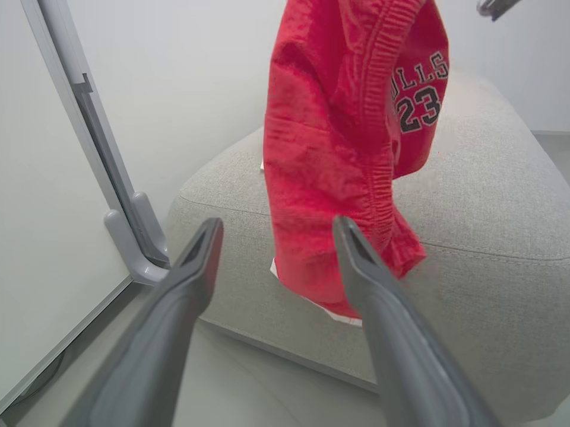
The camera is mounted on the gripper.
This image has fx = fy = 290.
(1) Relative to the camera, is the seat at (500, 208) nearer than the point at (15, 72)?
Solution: yep
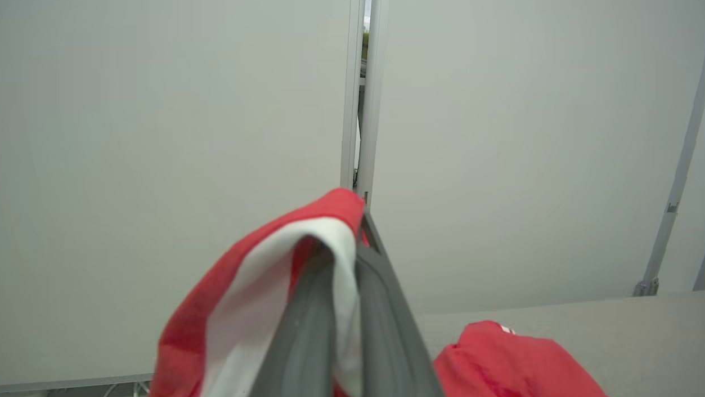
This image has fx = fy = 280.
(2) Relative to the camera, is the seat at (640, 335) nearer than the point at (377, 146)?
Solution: yep
